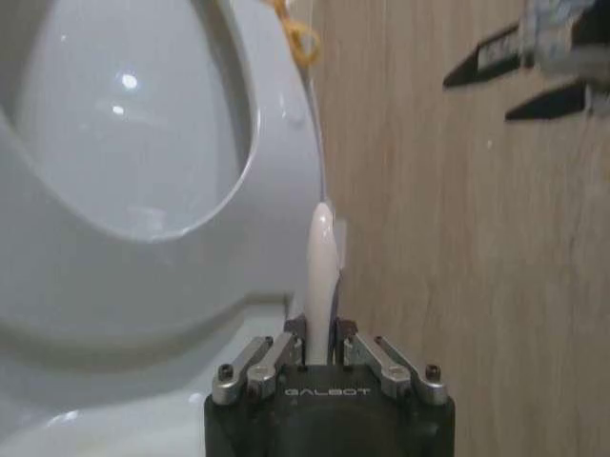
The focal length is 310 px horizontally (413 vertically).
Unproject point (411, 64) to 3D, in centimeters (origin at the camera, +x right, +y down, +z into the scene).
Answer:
(20.4, -25.0, 60.8)

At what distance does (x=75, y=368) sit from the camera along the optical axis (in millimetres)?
249

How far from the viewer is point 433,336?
0.522 meters

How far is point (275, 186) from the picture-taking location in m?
0.323

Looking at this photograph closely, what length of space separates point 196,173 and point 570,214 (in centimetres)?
48.8

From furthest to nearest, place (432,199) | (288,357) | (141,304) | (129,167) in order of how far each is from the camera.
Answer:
(432,199) > (129,167) > (141,304) > (288,357)

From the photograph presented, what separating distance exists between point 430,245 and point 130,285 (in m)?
0.472

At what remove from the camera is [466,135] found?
0.526 meters

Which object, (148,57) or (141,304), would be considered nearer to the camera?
(141,304)

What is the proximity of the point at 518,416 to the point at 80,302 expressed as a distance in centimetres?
54.7

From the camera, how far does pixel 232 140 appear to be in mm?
365

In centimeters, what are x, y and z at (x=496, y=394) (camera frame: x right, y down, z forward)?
(28.7, 18.4, 46.8)

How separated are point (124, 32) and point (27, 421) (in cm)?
28.1

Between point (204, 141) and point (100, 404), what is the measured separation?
218mm

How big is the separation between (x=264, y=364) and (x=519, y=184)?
0.478 metres

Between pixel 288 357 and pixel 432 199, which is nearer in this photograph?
pixel 288 357

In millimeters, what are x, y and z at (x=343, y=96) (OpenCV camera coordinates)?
(85, -242, 730)

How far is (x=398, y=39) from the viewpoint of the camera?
62.3 centimetres

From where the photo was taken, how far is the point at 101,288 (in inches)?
9.38

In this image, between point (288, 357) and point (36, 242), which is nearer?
point (288, 357)

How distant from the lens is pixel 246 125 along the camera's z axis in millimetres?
352

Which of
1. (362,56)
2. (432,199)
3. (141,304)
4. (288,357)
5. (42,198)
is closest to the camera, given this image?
(288,357)

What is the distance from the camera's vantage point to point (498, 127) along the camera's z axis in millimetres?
487
